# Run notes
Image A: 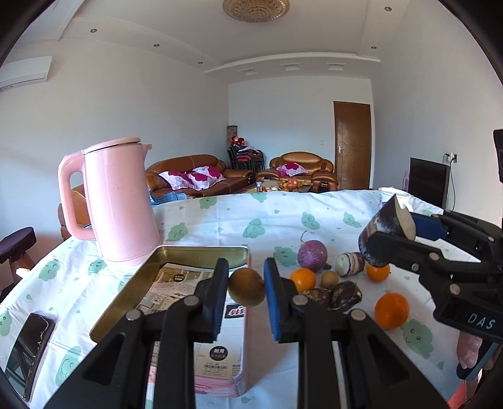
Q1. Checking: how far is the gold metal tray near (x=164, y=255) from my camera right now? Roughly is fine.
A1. ~29 cm

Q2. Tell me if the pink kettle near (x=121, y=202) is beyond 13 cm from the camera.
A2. yes

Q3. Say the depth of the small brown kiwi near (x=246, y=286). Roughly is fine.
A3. ~11 cm

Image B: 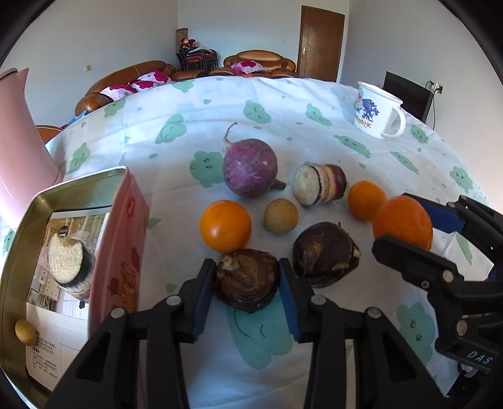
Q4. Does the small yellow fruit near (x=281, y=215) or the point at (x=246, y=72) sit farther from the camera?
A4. the point at (x=246, y=72)

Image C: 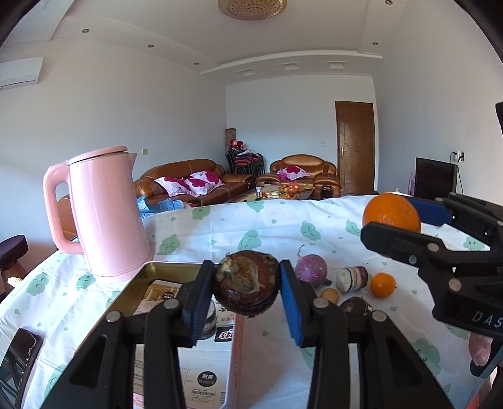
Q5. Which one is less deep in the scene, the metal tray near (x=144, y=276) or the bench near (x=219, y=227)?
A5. the metal tray

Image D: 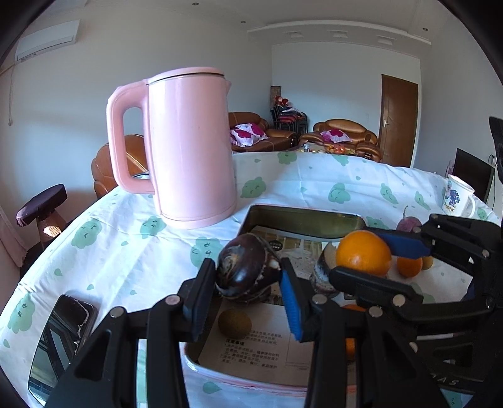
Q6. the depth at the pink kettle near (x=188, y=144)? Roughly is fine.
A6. ~23 cm

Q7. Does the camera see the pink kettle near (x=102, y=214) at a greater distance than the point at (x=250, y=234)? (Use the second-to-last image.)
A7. no

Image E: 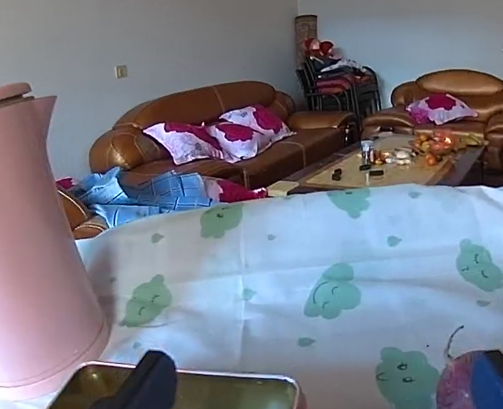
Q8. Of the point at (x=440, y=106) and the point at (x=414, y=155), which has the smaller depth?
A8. the point at (x=414, y=155)

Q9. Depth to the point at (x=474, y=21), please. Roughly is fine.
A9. ~345 cm

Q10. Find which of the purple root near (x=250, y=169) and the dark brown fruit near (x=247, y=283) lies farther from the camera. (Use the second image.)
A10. the purple root

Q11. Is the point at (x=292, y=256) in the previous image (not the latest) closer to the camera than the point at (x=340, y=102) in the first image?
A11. yes

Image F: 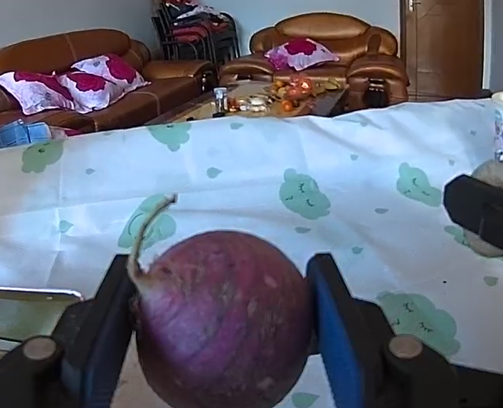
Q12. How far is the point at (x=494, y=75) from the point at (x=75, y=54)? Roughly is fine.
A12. ~383 cm

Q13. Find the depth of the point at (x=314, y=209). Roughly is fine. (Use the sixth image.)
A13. ~39 cm

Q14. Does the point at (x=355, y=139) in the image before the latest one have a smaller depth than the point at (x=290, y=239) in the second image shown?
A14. no

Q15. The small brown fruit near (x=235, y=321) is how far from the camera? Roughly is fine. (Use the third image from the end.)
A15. ~14 cm

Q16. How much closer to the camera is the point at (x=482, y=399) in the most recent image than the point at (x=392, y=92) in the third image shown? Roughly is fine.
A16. 237 cm

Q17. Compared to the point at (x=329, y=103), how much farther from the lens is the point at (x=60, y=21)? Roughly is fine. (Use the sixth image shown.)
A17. ~88 cm

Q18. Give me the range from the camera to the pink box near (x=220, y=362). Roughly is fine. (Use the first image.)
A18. ~15 cm

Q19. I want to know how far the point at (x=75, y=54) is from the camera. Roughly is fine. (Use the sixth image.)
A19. ~287 cm

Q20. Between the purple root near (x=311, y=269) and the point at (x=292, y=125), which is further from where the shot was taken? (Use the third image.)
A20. the point at (x=292, y=125)

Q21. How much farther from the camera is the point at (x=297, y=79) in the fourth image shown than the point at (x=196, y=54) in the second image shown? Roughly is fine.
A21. 90 cm

